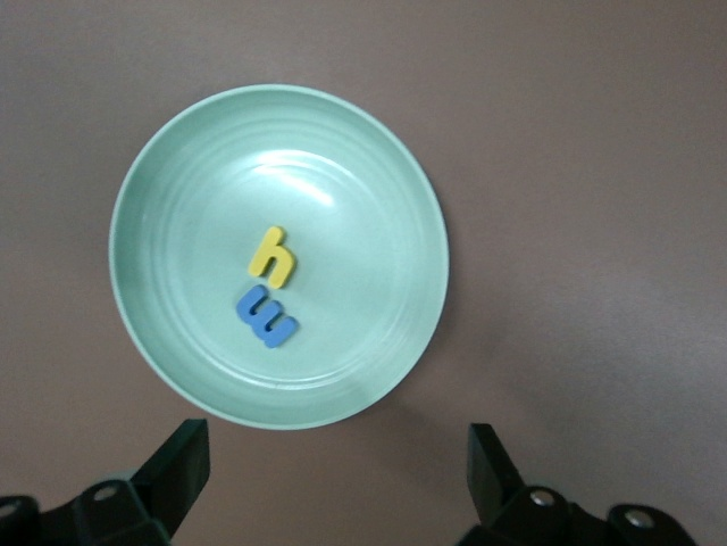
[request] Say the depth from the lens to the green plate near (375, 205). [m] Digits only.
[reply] 0.26
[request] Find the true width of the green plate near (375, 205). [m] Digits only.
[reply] 0.20
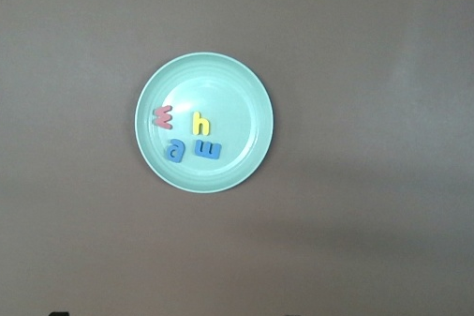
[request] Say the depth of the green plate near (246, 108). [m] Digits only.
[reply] 0.53
